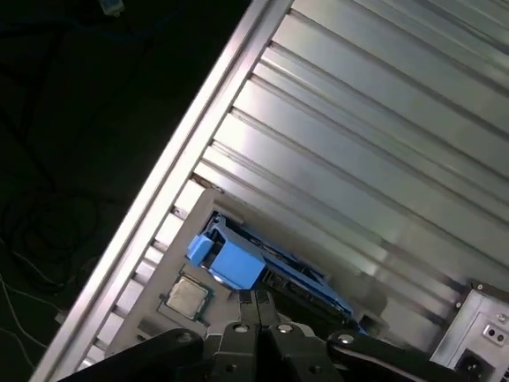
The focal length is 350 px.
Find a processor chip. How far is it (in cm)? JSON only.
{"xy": [188, 295], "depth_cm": 33.8}
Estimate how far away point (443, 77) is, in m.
0.362
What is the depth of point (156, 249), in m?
0.361
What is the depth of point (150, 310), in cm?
34.6
